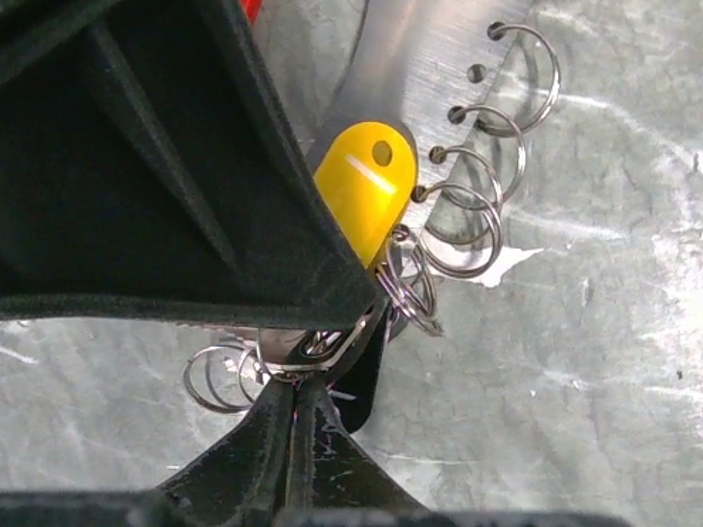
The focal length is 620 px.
aim check on the yellow tag at pixel column 367, row 166, tolerance 2 cm
no
how far to the silvery perforated strip at pixel column 435, row 10 from the fingertips
roughly 9.5 cm
How far forward must the end effector still travel before its fingertips draw even with the yellow tag at pixel column 367, row 166?
roughly 3.6 cm
